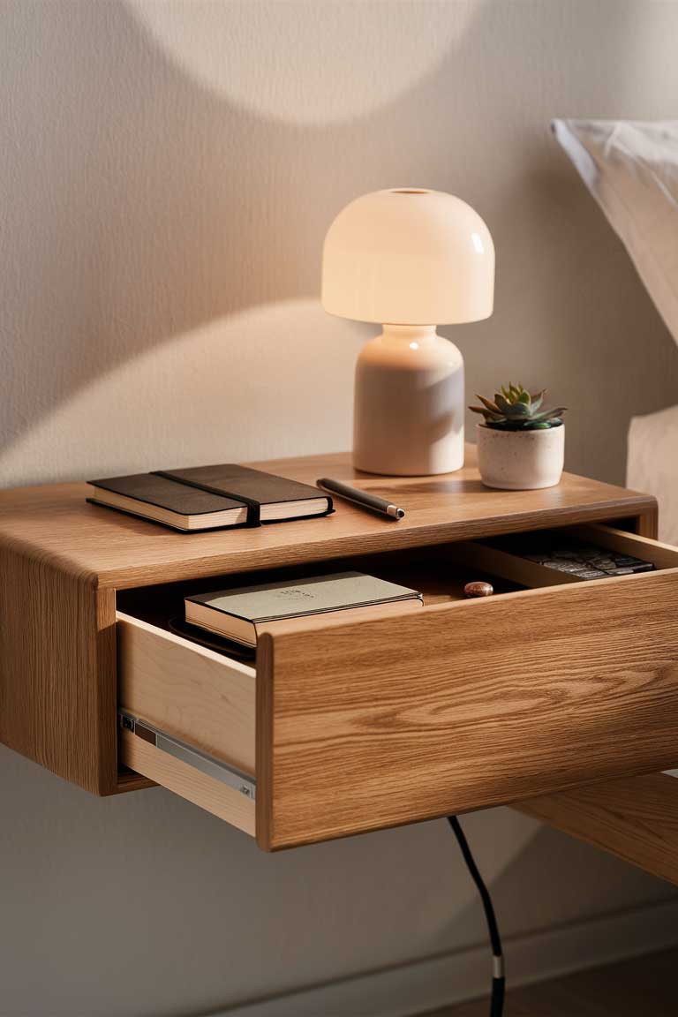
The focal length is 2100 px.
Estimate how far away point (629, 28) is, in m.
2.243
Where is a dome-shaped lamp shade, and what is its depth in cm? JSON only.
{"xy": [408, 260], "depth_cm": 185.6}
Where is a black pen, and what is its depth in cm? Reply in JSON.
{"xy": [360, 497], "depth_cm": 182.8}
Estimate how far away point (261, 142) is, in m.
2.022
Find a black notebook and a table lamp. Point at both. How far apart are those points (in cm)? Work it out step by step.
Black notebook: at (209, 497), depth ≈ 177.7 cm
Table lamp: at (408, 299), depth ≈ 186.4 cm
Offset across the image ≈ 24.6 cm
Depth offset = 186.4 − 177.7 = 8.7 cm
Straight-line distance = √(offset across the image² + depth offset²) = √(24.6² + 8.7²) = 26.1 cm
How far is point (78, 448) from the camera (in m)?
1.973
